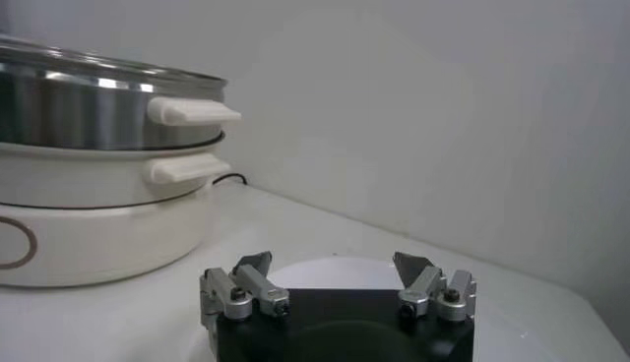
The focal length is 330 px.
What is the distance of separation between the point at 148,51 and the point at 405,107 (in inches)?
24.19

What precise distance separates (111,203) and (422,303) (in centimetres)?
29.7

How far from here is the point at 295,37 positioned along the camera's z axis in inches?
24.37

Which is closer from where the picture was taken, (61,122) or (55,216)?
(61,122)

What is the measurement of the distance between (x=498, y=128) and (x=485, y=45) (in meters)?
0.127

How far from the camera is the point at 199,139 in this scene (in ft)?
1.204

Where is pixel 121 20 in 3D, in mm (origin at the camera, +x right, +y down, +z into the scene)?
(-473, -395, 777)

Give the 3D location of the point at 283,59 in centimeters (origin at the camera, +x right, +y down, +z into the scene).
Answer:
(-7.0, -24.5, 63.6)

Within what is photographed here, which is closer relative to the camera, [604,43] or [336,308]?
[336,308]

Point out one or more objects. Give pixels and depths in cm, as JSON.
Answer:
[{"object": "white plate", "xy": [325, 271], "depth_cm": 39.5}, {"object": "steamer", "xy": [90, 103], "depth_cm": 27.2}]

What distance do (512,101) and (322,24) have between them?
0.348m

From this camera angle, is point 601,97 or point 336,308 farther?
point 601,97

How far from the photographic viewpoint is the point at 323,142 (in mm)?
628

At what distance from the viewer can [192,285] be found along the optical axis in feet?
1.184

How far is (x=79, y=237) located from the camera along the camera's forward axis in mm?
304

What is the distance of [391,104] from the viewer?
565 mm

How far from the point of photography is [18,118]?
0.843 feet

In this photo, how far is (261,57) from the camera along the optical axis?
0.653 metres
